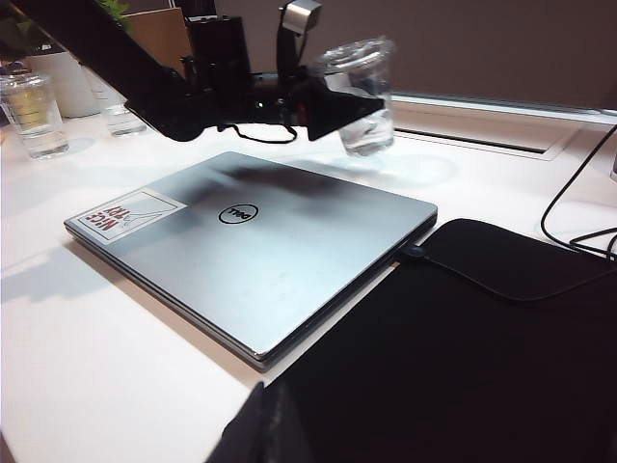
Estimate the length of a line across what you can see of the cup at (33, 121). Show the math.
Actual span: about 13.2 cm
Edges: (21, 74), (43, 158)
Span in pixels = sqrt((43 - 21)^2 + (158 - 74)^2) = 87 px
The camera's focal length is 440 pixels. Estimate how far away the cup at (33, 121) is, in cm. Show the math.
Distance from the camera = focal length * actual span / span in pixels = 440 * 13.2 / 87 = 66.8 cm
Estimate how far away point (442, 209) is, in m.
0.448
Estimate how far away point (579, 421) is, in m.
0.228
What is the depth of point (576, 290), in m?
0.313
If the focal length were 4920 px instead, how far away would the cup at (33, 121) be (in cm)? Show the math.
Distance from the camera = focal length * actual span / span in pixels = 4920 * 13.2 / 87 = 746.5 cm
